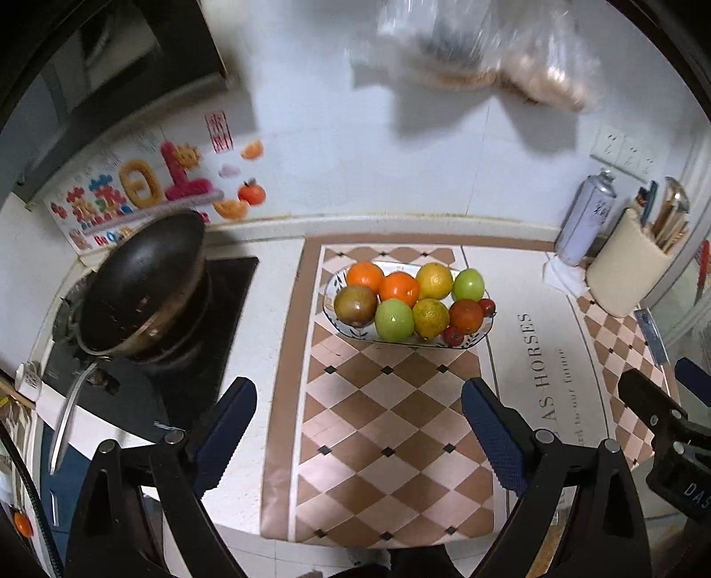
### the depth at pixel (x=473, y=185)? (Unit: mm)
I'd say 474 millimetres.

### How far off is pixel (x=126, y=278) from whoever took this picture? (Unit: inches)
That's 16.4 inches.

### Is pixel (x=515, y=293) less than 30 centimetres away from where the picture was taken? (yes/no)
no

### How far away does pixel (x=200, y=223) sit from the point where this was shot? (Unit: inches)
Its depth is about 15.2 inches.

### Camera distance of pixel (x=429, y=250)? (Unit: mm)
I'd say 539 millimetres.

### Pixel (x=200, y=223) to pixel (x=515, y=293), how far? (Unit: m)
About 0.582 metres.

